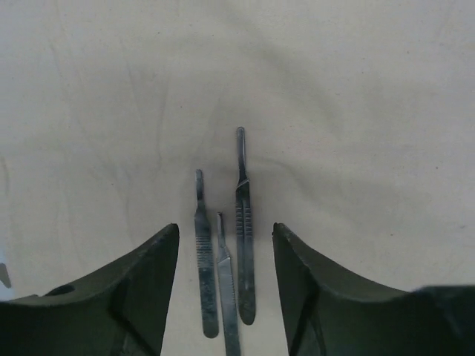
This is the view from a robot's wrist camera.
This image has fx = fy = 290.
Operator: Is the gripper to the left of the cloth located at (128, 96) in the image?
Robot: no
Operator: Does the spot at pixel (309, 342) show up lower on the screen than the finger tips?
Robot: Yes.
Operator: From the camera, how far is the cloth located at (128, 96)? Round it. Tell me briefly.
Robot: 0.16 meters.
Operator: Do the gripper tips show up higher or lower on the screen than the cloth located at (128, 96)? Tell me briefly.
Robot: In the picture, the gripper tips appear lower than the cloth located at (128, 96).
